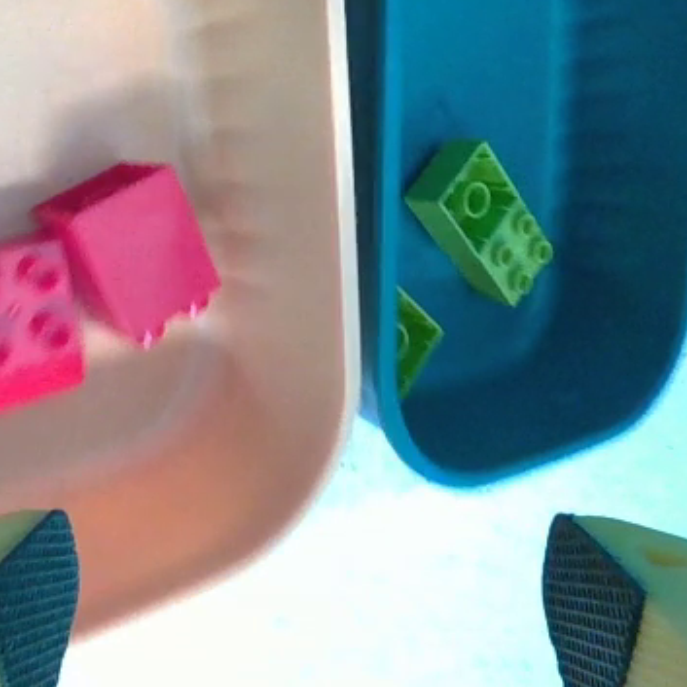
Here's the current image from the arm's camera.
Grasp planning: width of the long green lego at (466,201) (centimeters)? 3.6
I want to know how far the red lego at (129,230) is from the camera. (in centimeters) 19.7
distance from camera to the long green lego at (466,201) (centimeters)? 28.0
